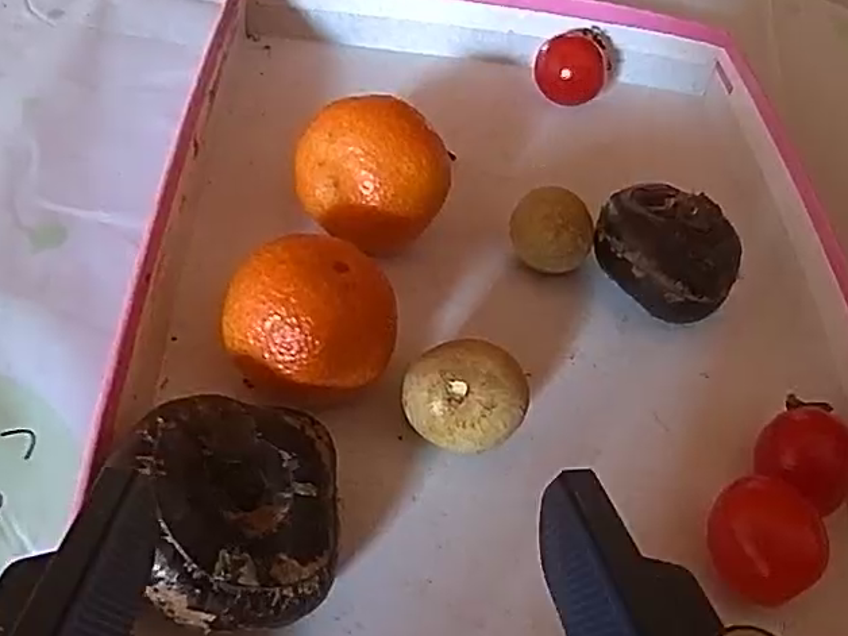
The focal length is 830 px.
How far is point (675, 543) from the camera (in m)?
0.177
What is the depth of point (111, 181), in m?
0.244
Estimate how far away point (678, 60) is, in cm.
29.4
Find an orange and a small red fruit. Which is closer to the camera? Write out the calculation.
Orange: at (369, 166), depth: about 20.4 cm
Small red fruit: at (571, 62), depth: about 27.2 cm
Compare the depths: 20.4 < 27.2
Closer to the camera: orange
